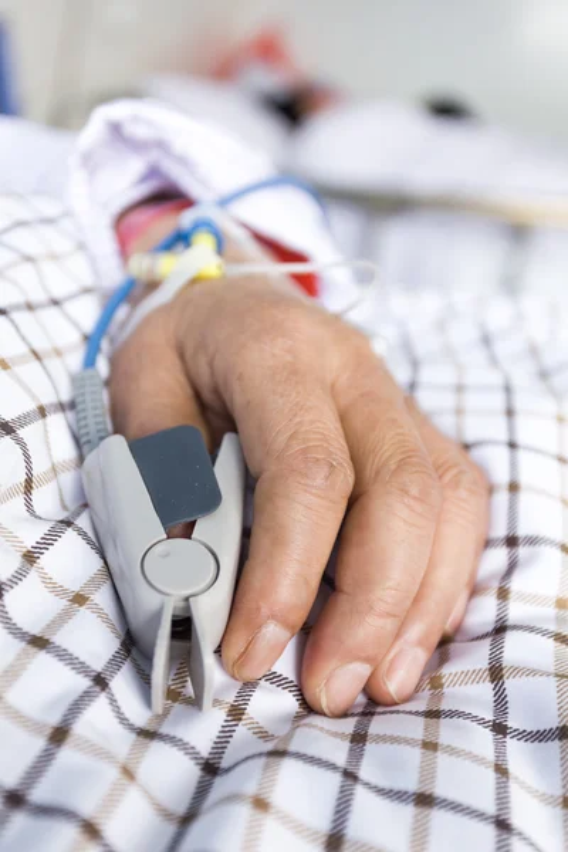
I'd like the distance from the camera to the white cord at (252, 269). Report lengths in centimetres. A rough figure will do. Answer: 31 cm.
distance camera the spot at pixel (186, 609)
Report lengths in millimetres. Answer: 213 mm.
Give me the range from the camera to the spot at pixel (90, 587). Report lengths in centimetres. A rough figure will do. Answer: 22 cm.
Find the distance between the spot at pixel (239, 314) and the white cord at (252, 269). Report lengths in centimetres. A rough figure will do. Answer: 4 cm.
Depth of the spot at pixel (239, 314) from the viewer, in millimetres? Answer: 271 mm.
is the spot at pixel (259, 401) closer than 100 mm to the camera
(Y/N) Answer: N.
